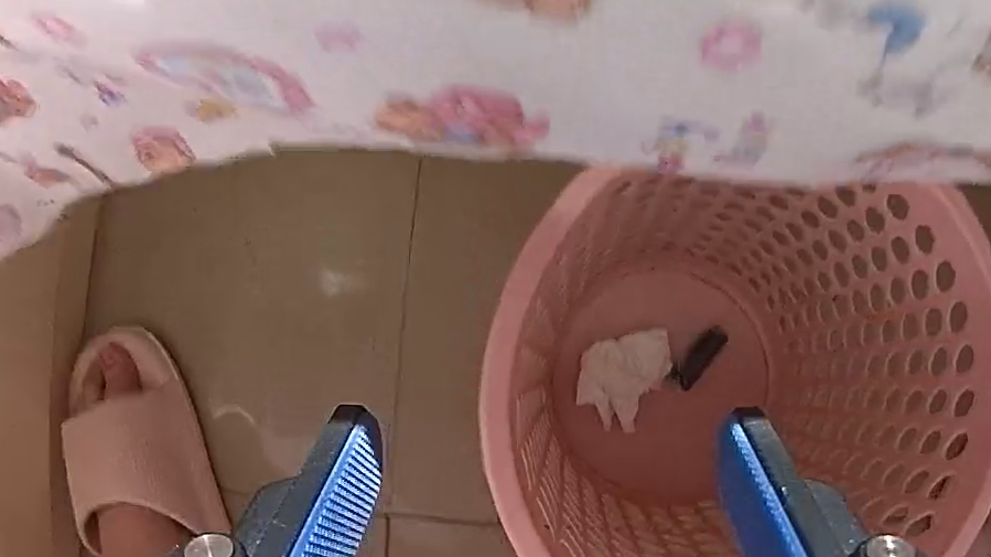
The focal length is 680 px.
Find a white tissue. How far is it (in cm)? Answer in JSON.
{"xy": [620, 370], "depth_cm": 44.5}
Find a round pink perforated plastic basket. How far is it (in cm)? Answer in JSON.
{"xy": [859, 304], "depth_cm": 36.2}
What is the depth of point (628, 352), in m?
0.446
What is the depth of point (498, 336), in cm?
24.5
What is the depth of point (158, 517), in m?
0.354
